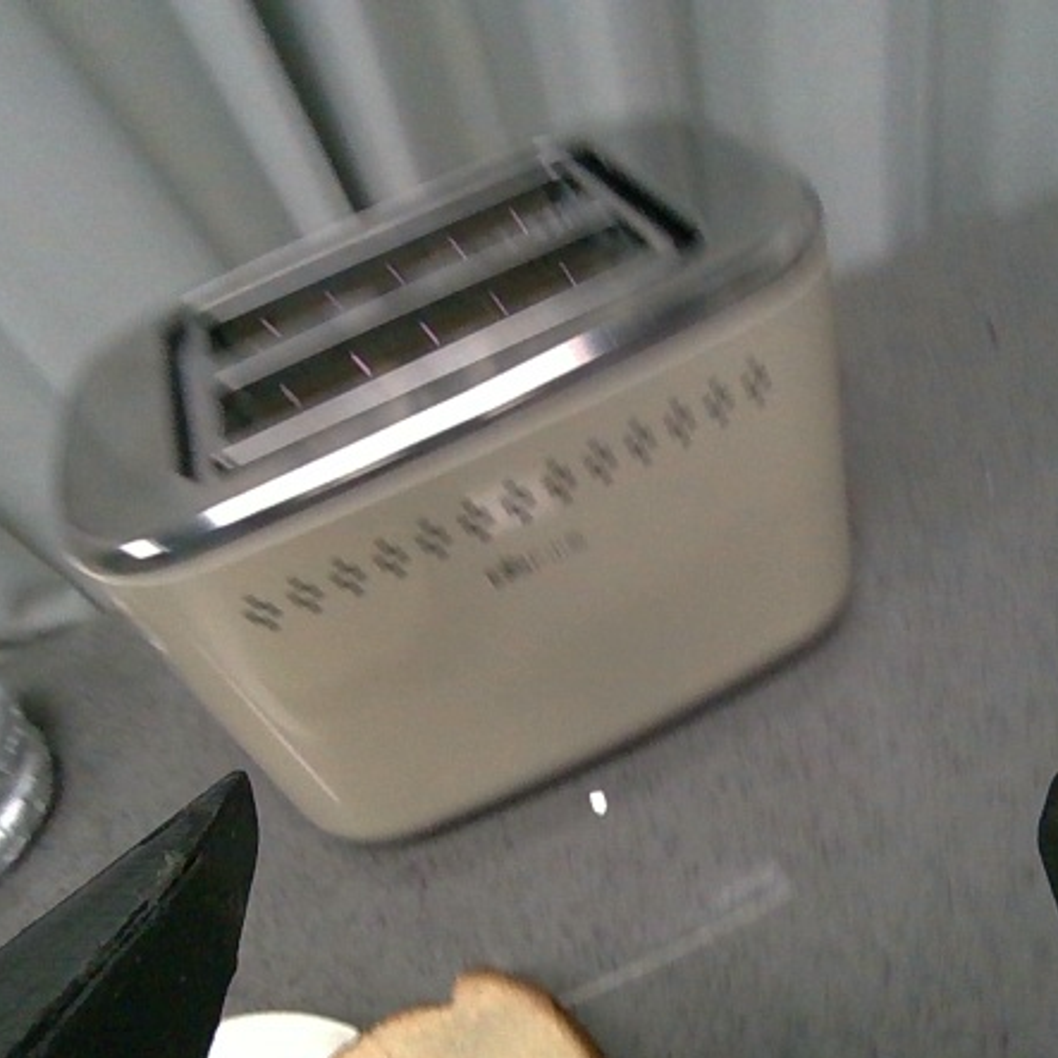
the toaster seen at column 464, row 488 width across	224 mm.
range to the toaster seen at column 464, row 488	263 mm.
